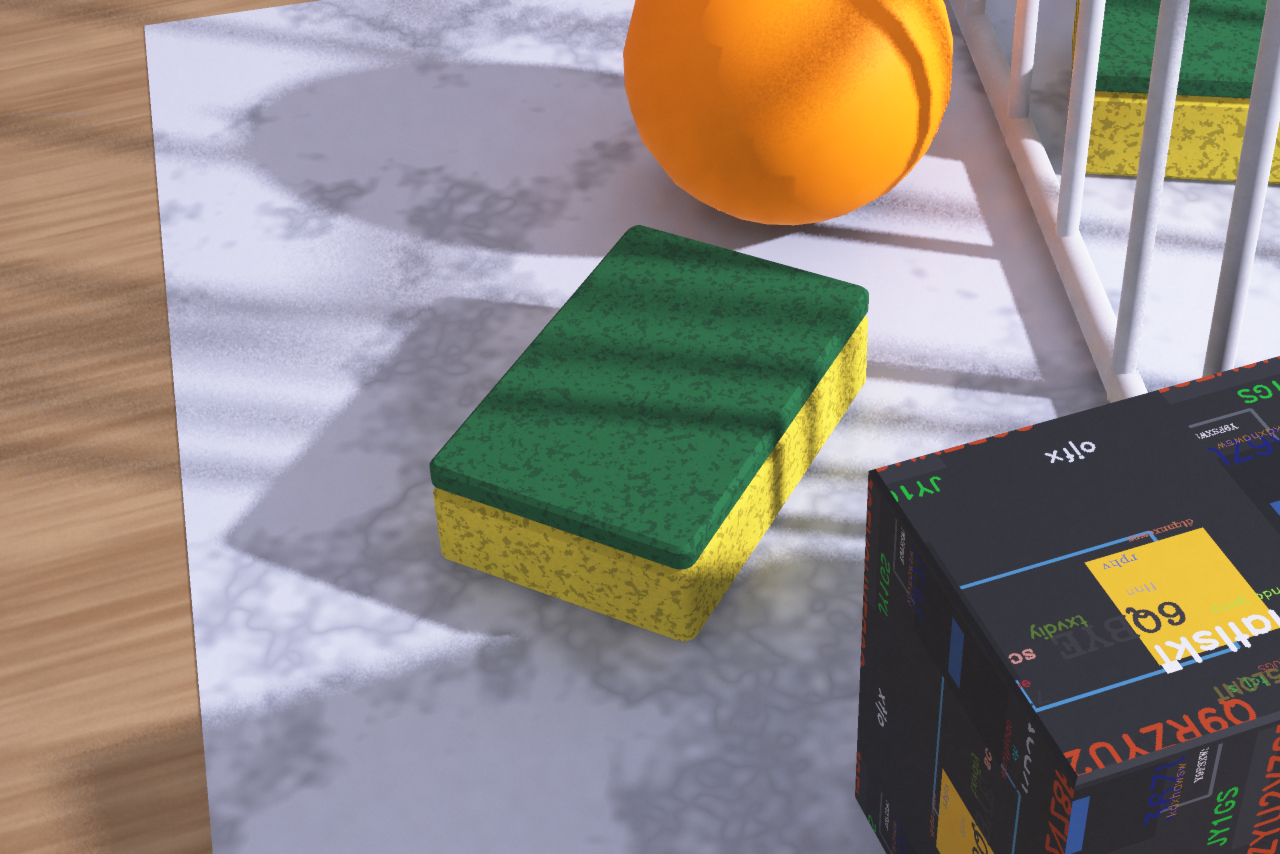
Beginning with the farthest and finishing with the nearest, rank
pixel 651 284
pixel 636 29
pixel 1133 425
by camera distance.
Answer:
pixel 636 29 → pixel 651 284 → pixel 1133 425

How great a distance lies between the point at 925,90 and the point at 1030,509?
0.585 feet

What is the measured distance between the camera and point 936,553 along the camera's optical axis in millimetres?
317

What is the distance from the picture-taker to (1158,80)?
0.407 metres

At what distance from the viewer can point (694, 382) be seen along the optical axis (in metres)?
0.431

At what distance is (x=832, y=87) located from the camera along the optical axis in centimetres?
46.6

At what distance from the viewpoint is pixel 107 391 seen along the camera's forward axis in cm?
47.7

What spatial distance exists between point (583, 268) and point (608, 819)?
16.0 centimetres

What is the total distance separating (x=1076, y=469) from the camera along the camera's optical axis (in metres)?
0.329

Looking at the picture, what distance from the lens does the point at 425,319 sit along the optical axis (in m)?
0.491

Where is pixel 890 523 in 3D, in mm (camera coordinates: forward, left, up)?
(328, -38, -15)

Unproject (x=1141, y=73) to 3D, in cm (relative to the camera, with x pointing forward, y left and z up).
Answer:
(50.1, -11.6, 8.2)

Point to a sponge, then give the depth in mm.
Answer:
(653,430), 420 mm

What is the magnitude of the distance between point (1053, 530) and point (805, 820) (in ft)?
0.289

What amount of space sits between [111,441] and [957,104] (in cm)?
22.6

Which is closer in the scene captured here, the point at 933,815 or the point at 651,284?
the point at 933,815

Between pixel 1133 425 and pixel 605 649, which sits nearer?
pixel 1133 425

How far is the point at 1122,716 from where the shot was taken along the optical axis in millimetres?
293
